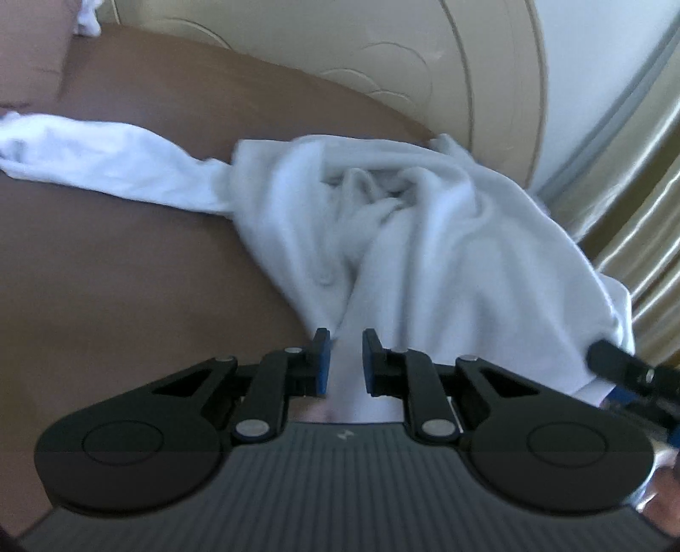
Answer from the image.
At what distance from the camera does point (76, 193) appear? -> 17.0 cm.
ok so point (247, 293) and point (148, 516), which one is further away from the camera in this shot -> Point (247, 293).
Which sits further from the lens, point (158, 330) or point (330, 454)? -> Point (158, 330).
